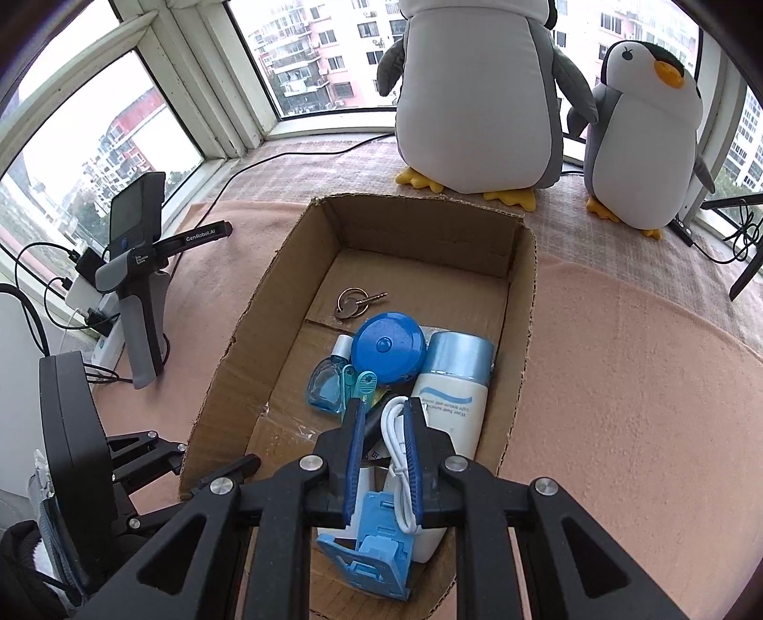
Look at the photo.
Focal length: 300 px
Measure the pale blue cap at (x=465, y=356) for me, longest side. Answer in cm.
I'd put the pale blue cap at (x=465, y=356) at 4.2 centimeters.
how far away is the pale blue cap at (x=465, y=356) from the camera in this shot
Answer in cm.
It's 17.2 centimeters away.
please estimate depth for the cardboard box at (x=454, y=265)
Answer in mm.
234 millimeters.
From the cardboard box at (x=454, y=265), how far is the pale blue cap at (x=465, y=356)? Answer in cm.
I'd say 9.3 centimeters.
